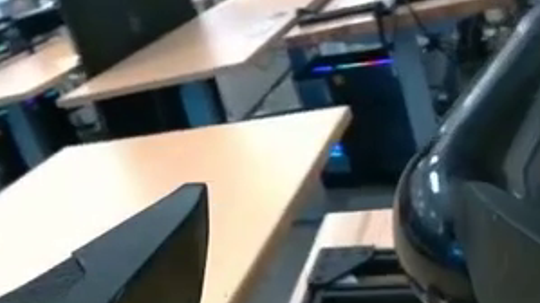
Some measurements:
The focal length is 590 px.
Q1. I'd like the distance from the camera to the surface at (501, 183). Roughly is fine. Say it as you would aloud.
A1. Eleven centimetres.

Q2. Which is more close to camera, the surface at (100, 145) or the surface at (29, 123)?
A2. The surface at (100, 145).

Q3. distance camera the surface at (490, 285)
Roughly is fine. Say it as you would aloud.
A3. Nine centimetres.

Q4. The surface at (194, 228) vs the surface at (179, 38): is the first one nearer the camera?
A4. Yes.

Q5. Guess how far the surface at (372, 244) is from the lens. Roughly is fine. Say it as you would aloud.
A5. Sixty-one centimetres.

